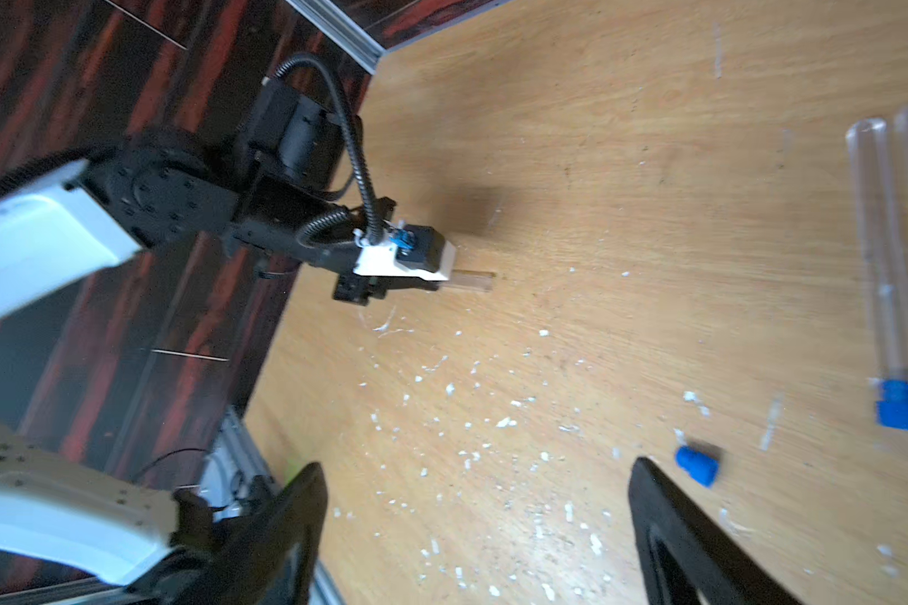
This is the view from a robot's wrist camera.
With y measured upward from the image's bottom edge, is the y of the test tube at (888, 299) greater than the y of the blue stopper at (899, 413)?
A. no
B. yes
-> B
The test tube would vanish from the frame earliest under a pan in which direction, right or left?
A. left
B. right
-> A
